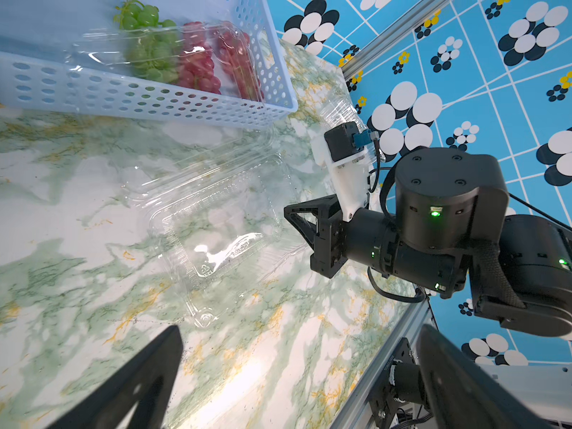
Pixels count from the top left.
Depth estimate for the clamshell seen at x=218, y=238, please.
Answer: Maybe 33.9 cm.
How much further from the lens than the point at x=49, y=283 is the point at x=396, y=98?
Answer: Looks like 49.9 cm.
The point at x=88, y=80 vs the point at x=522, y=44, which is nearer the lens?
Answer: That's the point at x=88, y=80.
Depth of the point at x=210, y=117 from the viewer?
Answer: About 34.4 cm.
Give me the range from the camera to the point at x=566, y=269.
Answer: It's 16.9 cm away.
how far between the point at x=210, y=117 and the clamshell seen at x=218, y=238
Answer: roughly 16.3 cm
